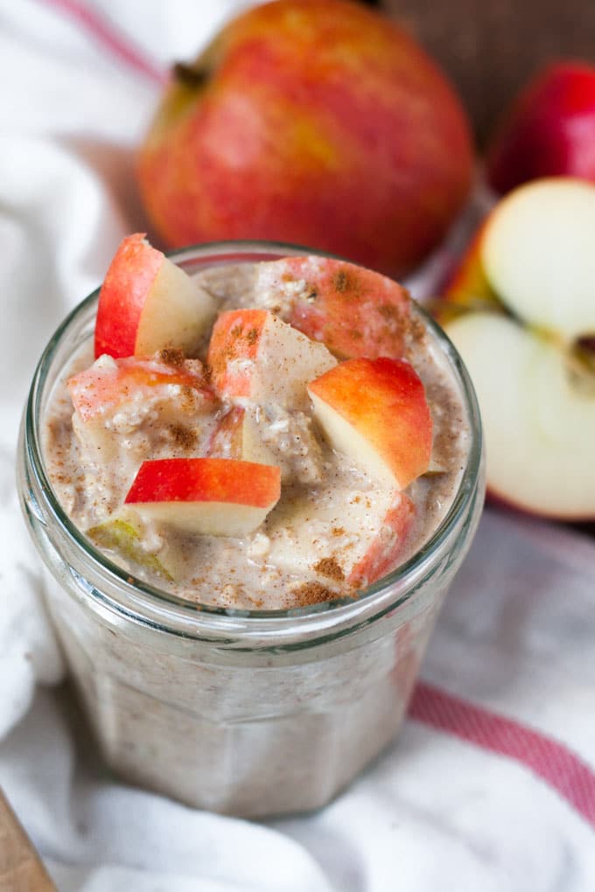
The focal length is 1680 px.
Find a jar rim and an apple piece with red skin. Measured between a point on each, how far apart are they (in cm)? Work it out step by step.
Jar rim: at (235, 618), depth ≈ 27.9 cm
Apple piece with red skin: at (338, 305), depth ≈ 31.0 cm
Offset across the image ≈ 5.8 cm
Depth offset = 31.0 - 27.9 = 3.1 cm
Total distance = √(offset across the image² + depth offset²) = √(5.8² + 3.1²) = 6.6 cm
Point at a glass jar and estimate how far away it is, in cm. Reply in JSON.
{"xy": [236, 662], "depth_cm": 29.1}
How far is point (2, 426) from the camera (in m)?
0.375
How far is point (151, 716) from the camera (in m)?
0.333
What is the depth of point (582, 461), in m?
0.371
